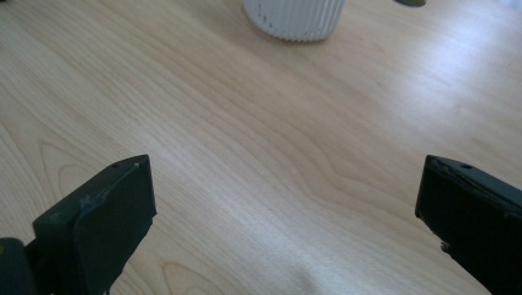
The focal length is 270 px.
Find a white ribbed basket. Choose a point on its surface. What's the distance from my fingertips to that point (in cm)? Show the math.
Where the fingertips would meet: at (281, 162), depth ~ 11.2 cm
White ribbed basket: at (292, 20), depth ~ 25.1 cm
Ahead = object depth - fingertip depth = 25.1 - 11.2 = 13.9 cm
Right of the fingertips ~ 2.1 cm
Down from the fingertips ~ -12.6 cm
Total distance = sqrt(ahead**2 + right**2 + down**2) = sqrt(13.9**2 + 2.1**2 + (-12.6)**2) = 18.9 cm
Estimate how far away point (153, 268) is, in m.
0.151
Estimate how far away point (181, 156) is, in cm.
19.1
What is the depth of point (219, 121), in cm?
21.1
